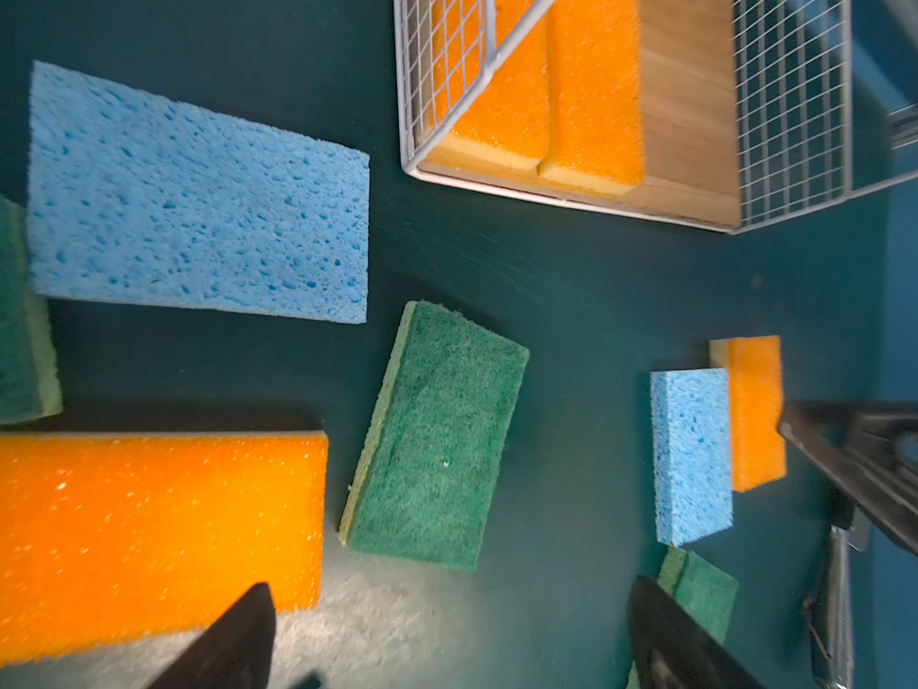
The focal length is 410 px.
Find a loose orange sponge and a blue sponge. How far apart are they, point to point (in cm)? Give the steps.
Loose orange sponge: at (135, 536), depth ≈ 15.1 cm
Blue sponge: at (193, 221), depth ≈ 15.9 cm
Offset in the image plane ≈ 11.2 cm
Depth offset = 15.9 − 15.1 = 0.8 cm
Total distance = √(offset in the image plane² + depth offset²) = √(11.2² + 0.8²) = 11.2 cm
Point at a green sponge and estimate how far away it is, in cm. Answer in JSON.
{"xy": [438, 433], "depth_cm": 19.8}
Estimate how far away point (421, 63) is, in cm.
19.3
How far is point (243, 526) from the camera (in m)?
0.163
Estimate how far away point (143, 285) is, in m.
0.151
